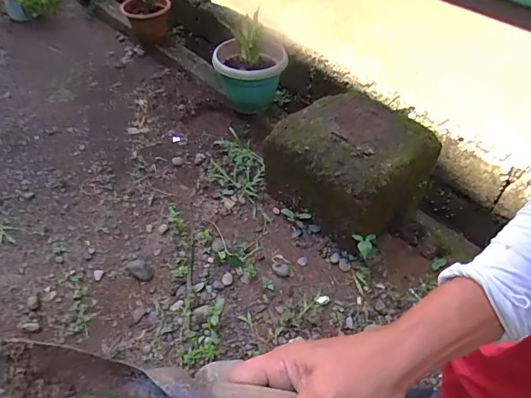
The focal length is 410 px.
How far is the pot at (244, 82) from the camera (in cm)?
138.2
